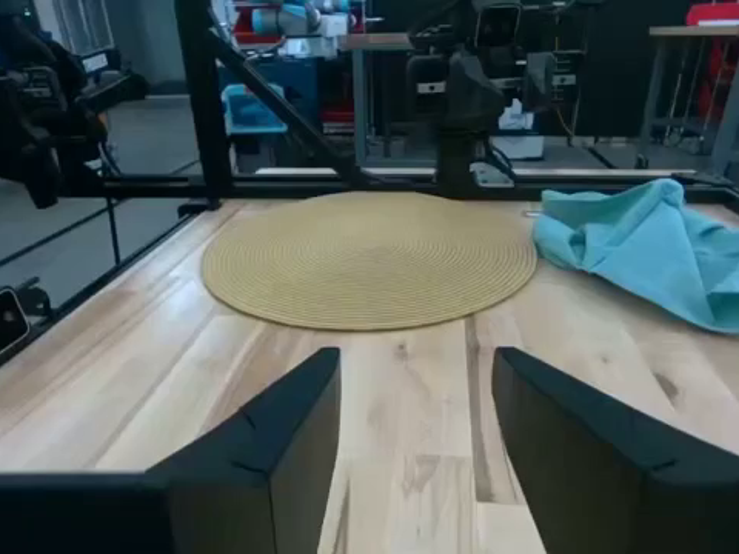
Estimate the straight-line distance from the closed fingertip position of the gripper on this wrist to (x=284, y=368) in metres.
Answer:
0.279

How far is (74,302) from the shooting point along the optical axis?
478 millimetres

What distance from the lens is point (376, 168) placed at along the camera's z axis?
0.867m

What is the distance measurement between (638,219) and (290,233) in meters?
0.385

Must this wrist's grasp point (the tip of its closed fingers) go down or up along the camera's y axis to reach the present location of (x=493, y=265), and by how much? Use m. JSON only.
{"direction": "up", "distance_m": 0.031}

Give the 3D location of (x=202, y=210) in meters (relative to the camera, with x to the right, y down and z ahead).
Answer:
(-0.245, -0.098, 0.730)

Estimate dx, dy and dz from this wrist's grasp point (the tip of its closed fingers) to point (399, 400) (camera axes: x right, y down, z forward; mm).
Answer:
(10, 65, 228)

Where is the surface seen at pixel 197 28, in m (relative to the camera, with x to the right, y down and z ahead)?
(-0.231, -0.334, 0.666)

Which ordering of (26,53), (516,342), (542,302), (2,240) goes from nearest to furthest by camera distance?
(516,342) < (542,302) < (26,53) < (2,240)

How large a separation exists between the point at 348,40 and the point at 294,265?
2050 mm

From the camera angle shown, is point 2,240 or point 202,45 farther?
point 2,240

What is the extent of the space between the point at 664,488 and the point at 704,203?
774 millimetres

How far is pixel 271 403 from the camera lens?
2.96 inches

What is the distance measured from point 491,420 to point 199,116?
0.617 m

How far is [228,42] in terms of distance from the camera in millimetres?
680

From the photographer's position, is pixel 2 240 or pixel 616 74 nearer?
pixel 2 240

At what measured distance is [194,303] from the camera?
1.533ft

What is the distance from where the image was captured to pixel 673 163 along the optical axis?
11.144ft

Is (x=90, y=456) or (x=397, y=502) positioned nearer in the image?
(x=397, y=502)

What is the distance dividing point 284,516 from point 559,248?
0.493 meters

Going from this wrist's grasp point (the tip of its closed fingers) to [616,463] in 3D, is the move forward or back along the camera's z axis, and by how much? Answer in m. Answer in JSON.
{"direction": "back", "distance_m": 0.047}

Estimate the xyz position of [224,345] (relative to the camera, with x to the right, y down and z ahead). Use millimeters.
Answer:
(-118, 56, 404)

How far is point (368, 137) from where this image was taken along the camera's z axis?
303.9cm

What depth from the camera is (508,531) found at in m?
0.246

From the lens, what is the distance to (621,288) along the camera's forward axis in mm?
469

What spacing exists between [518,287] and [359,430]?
9.37 inches

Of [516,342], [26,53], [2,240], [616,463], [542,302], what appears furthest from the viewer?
[2,240]
